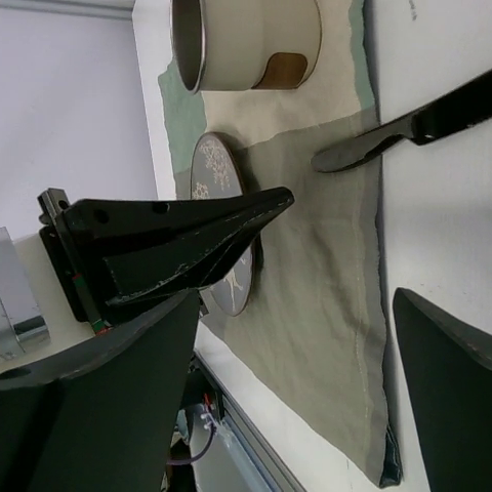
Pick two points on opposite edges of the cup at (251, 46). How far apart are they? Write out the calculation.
Physical span ≈ 10.6 cm
Opposite edges: (173, 46), (319, 46)
Span in pixels = 319 - 173 = 146 px
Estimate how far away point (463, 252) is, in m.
0.196
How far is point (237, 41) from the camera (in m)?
0.237
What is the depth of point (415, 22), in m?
0.198
